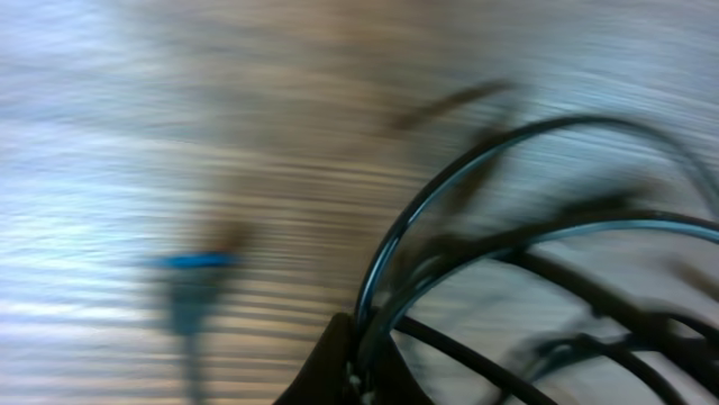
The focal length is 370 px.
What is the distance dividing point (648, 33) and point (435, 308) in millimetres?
102

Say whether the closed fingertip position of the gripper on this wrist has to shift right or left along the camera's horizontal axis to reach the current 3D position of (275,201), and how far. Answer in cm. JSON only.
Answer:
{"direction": "left", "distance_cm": 2.2}

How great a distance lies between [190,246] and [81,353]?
0.053m

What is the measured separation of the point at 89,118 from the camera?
84 millimetres

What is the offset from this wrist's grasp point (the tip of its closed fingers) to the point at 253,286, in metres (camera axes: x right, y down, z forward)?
(-0.032, -0.008, 0.017)

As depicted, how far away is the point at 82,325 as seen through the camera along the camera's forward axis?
0.108 meters

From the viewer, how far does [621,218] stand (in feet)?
0.402

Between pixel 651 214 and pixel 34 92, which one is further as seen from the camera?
pixel 651 214

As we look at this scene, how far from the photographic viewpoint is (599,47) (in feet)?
0.315

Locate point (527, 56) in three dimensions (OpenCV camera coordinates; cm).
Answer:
(4.3, -3.8, 9.4)

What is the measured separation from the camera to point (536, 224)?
11.9cm

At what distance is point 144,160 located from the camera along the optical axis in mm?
90

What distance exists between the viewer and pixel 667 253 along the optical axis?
0.134 meters

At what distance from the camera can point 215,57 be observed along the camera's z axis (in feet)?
0.271

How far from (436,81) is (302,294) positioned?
0.075 m

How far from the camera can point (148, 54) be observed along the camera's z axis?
0.080m

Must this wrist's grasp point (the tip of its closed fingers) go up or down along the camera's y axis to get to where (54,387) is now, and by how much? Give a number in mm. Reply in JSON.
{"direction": "down", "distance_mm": 26}

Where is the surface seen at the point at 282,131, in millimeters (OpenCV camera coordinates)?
(-20, -18, 92)

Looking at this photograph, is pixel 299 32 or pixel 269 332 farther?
pixel 269 332

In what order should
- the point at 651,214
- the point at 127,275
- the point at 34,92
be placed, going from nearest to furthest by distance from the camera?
the point at 34,92 < the point at 127,275 < the point at 651,214

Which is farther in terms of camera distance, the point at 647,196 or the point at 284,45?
the point at 647,196

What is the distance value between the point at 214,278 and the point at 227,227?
0.059 feet

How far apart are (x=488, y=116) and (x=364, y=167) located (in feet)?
0.120

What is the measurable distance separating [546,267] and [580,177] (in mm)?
34

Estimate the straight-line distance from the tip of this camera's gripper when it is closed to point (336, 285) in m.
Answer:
0.024

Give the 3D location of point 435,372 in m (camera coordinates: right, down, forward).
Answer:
(0.029, 0.066, 0.141)

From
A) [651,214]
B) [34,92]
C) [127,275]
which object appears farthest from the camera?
[651,214]
